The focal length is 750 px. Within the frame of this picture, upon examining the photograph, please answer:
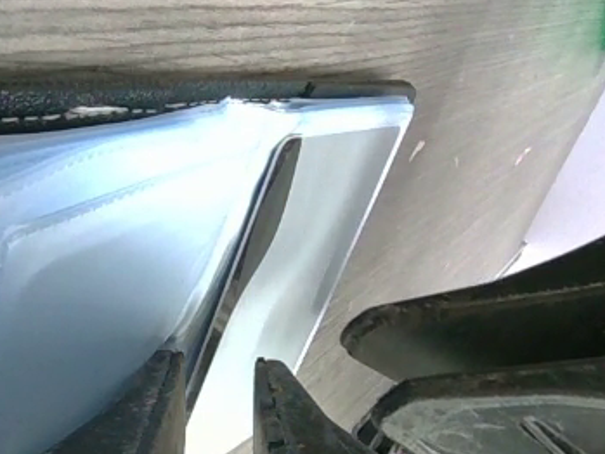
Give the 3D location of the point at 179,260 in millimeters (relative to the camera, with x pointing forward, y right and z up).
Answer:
(117, -20, -5)

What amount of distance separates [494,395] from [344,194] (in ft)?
0.187

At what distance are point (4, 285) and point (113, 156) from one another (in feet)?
0.069

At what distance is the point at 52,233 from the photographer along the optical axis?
0.083m

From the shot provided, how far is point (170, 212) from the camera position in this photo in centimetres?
10.7

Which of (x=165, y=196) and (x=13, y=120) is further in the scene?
(x=165, y=196)

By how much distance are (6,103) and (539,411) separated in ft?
0.467

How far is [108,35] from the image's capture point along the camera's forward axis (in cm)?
9.1

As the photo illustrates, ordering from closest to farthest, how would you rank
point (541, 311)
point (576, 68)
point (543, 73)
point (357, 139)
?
point (357, 139)
point (541, 311)
point (543, 73)
point (576, 68)

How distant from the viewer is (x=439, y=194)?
312 millimetres

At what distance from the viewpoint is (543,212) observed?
2.489 ft

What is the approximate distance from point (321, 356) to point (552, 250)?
21.47 inches

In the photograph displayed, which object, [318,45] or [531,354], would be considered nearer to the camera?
[318,45]

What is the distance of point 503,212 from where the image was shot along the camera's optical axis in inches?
20.19

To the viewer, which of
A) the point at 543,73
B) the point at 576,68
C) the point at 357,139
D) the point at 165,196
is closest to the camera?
the point at 165,196

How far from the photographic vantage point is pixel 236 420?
7.44 inches

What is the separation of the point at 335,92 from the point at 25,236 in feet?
0.305

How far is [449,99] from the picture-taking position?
0.822 ft

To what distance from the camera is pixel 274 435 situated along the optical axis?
9.8 centimetres

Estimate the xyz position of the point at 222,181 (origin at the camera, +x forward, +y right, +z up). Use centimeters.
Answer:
(11.9, -1.3, 0.7)

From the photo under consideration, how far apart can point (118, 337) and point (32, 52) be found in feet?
0.148

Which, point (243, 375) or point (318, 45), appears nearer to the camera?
point (318, 45)

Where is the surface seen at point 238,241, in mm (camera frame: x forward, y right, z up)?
(134, -12, -3)
